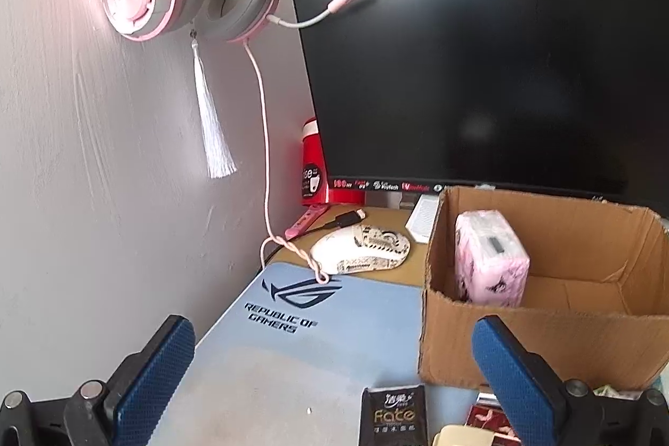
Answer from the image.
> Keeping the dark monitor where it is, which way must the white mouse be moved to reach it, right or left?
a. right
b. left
a
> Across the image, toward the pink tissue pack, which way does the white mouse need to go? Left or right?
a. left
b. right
b
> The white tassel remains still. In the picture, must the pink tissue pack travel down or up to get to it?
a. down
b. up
b
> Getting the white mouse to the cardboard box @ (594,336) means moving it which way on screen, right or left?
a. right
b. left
a
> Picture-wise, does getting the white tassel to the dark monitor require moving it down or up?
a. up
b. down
a
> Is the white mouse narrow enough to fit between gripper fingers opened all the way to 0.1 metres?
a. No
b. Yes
b
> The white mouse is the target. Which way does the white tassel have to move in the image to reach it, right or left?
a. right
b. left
a
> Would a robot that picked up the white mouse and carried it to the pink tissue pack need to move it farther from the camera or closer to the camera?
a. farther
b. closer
b
